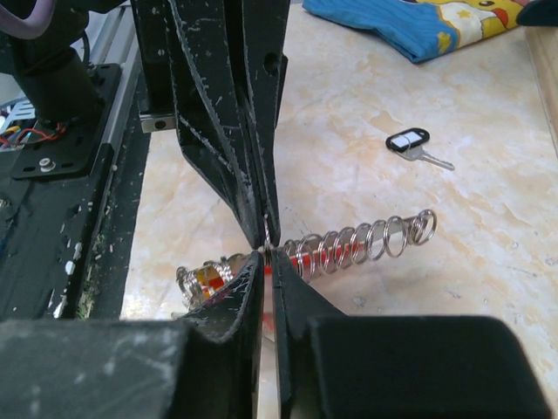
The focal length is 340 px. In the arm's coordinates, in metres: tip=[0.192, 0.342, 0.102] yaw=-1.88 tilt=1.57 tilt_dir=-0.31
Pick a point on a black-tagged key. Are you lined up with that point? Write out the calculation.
Black-tagged key: at (405, 140)
Where the gripper would land, going straight down: (275, 336)
Error right in the picture ≈ 0.124 m
Error up in the picture ≈ 0.180 m
Picture right, in the arm's axes = (cos(yaw), sin(yaw)) = (cos(-1.88), sin(-1.88)) = (-0.304, -0.953)
Picture up, in the arm's axes = (-sin(yaw), cos(yaw)) = (0.953, -0.304)
Move = error right × picture right + error up × picture up = 0.124 × (-0.304, -0.953) + 0.180 × (0.953, -0.304) = (0.134, -0.173) m
New position = tip + move = (0.192, 0.342) + (0.134, -0.173) = (0.326, 0.169) m
Distance to move = √(0.134² + (-0.173)²) = 0.219 m
Lined up (within 0.02 m)? 0.219 ≥ 0.02, so no
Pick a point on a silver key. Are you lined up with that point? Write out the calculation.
Silver key: at (417, 153)
Where the gripper would land, going straight down: (275, 336)
Error right in the picture ≈ 0.133 m
Error up in the picture ≈ 0.166 m
Picture right, in the arm's axes = (cos(yaw), sin(yaw)) = (cos(-1.88), sin(-1.88)) = (-0.304, -0.953)
Picture up, in the arm's axes = (-sin(yaw), cos(yaw)) = (0.953, -0.304)
Move = error right × picture right + error up × picture up = 0.133 × (-0.304, -0.953) + 0.166 × (0.953, -0.304) = (0.118, -0.177) m
New position = tip + move = (0.192, 0.342) + (0.118, -0.177) = (0.310, 0.165) m
Distance to move = √(0.118² + (-0.177)²) = 0.213 m
Lined up (within 0.02 m)? 0.213 ≥ 0.02, so no
